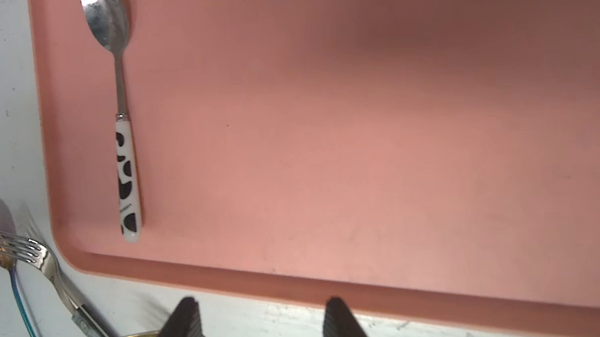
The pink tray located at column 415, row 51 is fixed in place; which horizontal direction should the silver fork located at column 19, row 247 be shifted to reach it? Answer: right
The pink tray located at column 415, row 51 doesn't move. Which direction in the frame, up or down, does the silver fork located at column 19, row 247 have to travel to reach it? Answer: up
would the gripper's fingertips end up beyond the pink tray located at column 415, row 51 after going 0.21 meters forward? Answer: Yep
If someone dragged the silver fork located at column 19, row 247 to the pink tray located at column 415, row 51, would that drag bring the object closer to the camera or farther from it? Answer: closer
